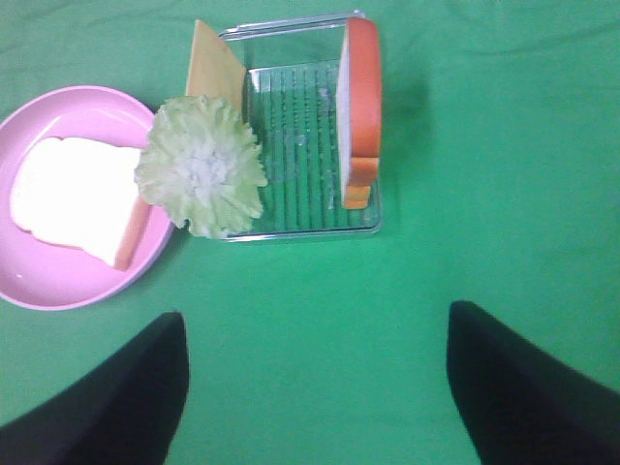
<question>the depth at the spot at pixel column 479, row 118?</question>
<answer>415 mm</answer>
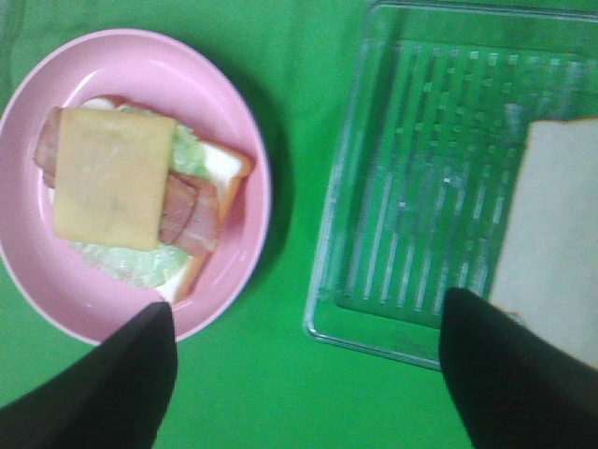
<question>the depth at the spot at pixel column 476, row 310?</question>
<answer>104 mm</answer>
